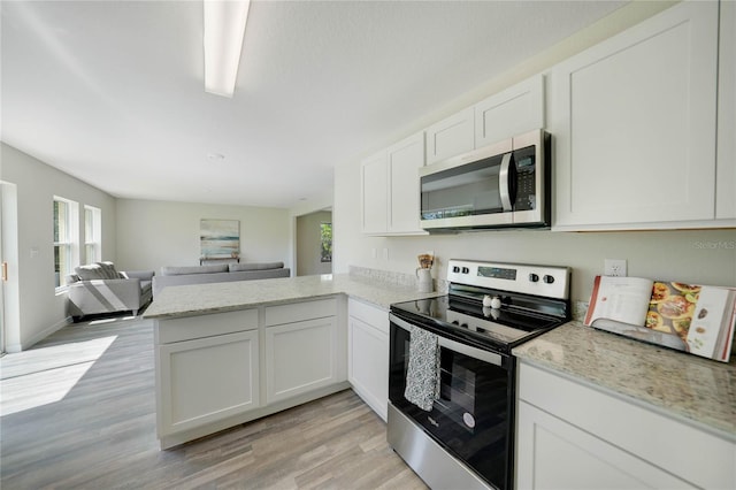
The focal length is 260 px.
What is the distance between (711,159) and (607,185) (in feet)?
0.89

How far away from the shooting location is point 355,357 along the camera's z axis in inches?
84.4

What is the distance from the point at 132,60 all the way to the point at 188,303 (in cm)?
149

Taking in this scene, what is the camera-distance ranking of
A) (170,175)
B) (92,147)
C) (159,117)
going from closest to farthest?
(159,117)
(92,147)
(170,175)

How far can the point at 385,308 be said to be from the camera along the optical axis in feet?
5.85

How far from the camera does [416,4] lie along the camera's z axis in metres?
1.20

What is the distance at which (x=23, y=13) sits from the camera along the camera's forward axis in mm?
1219

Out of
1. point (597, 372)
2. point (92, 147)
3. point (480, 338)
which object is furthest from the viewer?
point (92, 147)

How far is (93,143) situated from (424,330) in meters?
3.87

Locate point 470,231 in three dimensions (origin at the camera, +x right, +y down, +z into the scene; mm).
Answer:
(730, -94, 1876)

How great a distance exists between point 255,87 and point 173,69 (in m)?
0.47

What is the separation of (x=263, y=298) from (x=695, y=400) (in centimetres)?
201

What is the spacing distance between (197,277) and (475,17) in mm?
4996

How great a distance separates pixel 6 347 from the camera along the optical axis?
3.00 m

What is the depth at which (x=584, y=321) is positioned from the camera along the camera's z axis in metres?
1.30

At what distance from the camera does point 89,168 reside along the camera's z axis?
3791 mm

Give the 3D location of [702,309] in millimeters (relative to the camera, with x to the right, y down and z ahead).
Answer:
(1253, 244, 991)

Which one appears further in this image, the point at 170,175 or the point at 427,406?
the point at 170,175

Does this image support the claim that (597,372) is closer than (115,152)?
Yes

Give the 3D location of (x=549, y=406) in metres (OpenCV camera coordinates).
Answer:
(0.66, 0.59, 0.97)

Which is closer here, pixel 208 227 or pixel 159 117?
pixel 159 117

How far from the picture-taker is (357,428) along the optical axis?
1.87 m

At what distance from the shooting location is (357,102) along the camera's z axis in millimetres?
2055
